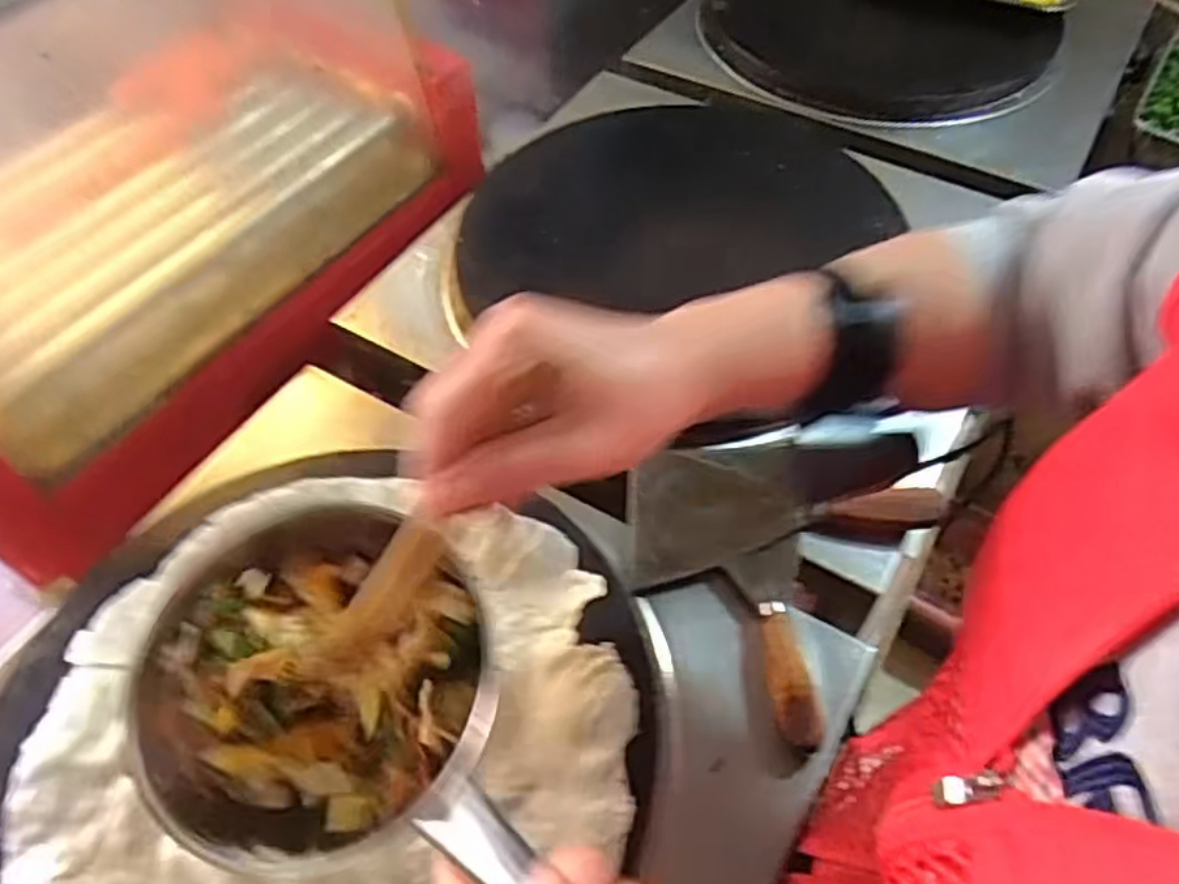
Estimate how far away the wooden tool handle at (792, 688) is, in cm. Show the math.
Endpoints: (769, 602), (808, 755)
Real size ≈ 10.0 cm
Apparent size = √((808 − 769)² + (755 − 602)²) = 158 px
Focal length ≈ 830 px
Depth = focal length × real size ÷ apparent size = 830 × 10.0 ÷ 158 = 52.5 cm
